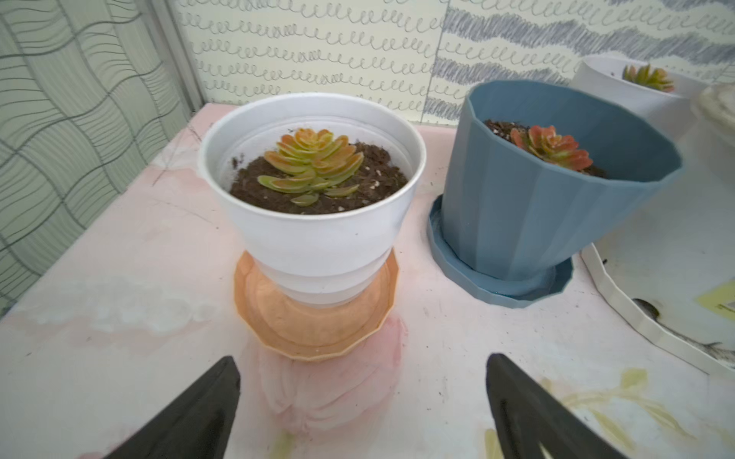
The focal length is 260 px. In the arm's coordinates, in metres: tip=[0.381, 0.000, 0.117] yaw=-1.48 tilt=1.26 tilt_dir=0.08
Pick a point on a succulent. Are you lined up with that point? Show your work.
Succulent: at (314, 167)
Going straight down, the gripper lands at: (356, 424)
Gap right in the image ≈ -0.030 m
Gap up in the image ≈ 0.103 m
Image right, in the arm's axes = (cos(yaw), sin(yaw)) = (cos(-1.48), sin(-1.48)) = (0.091, -0.996)
Image up, in the arm's axes = (-sin(yaw), cos(yaw)) = (0.996, 0.091)
Move = gap right * image right + gap up * image up = -0.030 * (0.091, -0.996) + 0.103 * (0.996, 0.091) = (0.100, 0.039) m
Target = tip + move = (0.381, 0.000) + (0.100, 0.039) = (0.481, 0.039) m
Distance to move = sqrt(0.100^2 + 0.039^2) = 0.107 m
Lined up (within 0.02 m)? 0.107 >= 0.02, so no
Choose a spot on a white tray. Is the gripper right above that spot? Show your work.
White tray: at (628, 313)
Going straight down, the gripper lands at: (356, 424)
Gap right in the image ≈ 0.232 m
Gap up in the image ≈ 0.072 m
Image right, in the arm's axes = (cos(yaw), sin(yaw)) = (cos(-1.48), sin(-1.48)) = (0.091, -0.996)
Image up, in the arm's axes = (-sin(yaw), cos(yaw)) = (0.996, 0.091)
Move = gap right * image right + gap up * image up = 0.232 * (0.091, -0.996) + 0.072 * (0.996, 0.091) = (0.093, -0.225) m
Target = tip + move = (0.381, 0.000) + (0.093, -0.225) = (0.474, -0.225) m
Distance to move = sqrt(0.093^2 + (-0.225)^2) = 0.243 m
Lined up (within 0.02 m)? 0.243 >= 0.02, so no
